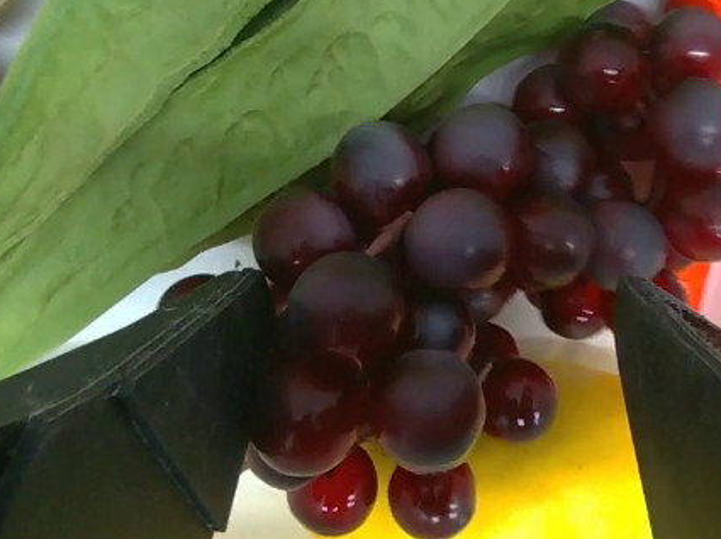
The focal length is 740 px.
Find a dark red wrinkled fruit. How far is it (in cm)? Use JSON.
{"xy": [329, 505], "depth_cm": 14.0}
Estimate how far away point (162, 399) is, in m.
0.097
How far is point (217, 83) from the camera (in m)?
0.138
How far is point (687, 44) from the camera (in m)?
0.154
